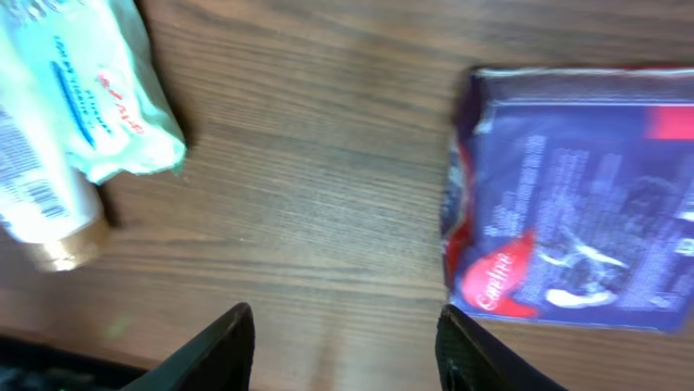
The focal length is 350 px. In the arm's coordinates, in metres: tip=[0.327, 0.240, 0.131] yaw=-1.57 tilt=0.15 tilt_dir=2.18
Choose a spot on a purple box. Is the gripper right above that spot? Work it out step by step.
Purple box: pixel (567, 212)
Going straight down, the gripper lands at: (372, 142)
Gap right in the picture: about 0.088 m
Gap up in the picture: about -0.004 m
Picture right, in the arm's axes = (cos(yaw), sin(yaw)) = (cos(-1.57), sin(-1.57)) = (0.001, -1.000)
Picture up, in the arm's axes = (-sin(yaw), cos(yaw)) = (1.000, 0.001)
Move = gap right * picture right + gap up * picture up = 0.088 * (0.001, -1.000) + (-0.004) * (1.000, 0.001) = (-0.004, -0.088) m
Target = tip + move = (0.327, 0.240) + (-0.004, -0.088) = (0.323, 0.152) m
Length of the move = sqrt((-0.004)^2 + (-0.088)^2) = 0.088 m
Lined up (within 0.02 m)? 0.088 >= 0.02, so no
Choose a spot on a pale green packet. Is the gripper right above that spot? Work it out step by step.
Pale green packet: pixel (80, 41)
Going straight down, the gripper lands at: (372, 142)
Gap right in the picture: about -0.147 m
Gap up in the picture: about 0.058 m
Picture right, in the arm's axes = (cos(yaw), sin(yaw)) = (cos(-1.57), sin(-1.57)) = (0.001, -1.000)
Picture up, in the arm's axes = (-sin(yaw), cos(yaw)) = (1.000, 0.001)
Move = gap right * picture right + gap up * picture up = -0.147 * (0.001, -1.000) + 0.058 * (1.000, 0.001) = (0.058, 0.147) m
Target = tip + move = (0.327, 0.240) + (0.058, 0.147) = (0.385, 0.387) m
Length of the move = sqrt(0.058^2 + 0.147^2) = 0.158 m
Lined up (within 0.02 m)? 0.158 >= 0.02, so no
